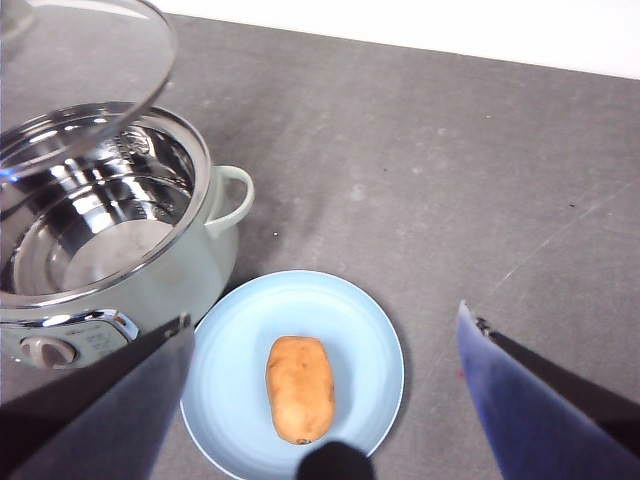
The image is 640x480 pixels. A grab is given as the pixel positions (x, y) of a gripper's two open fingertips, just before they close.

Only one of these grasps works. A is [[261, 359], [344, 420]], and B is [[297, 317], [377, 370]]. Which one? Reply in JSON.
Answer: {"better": "A", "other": "slips"}

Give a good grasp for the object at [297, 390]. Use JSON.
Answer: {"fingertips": [[257, 395], [346, 384]]}

